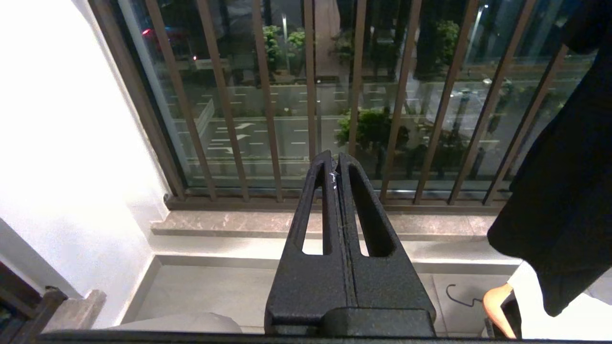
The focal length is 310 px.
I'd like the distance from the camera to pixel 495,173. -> 106.8 cm.
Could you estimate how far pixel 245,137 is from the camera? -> 102.0 cm.
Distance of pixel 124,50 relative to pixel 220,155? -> 41.2 cm.
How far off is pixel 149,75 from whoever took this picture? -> 94.5 cm.
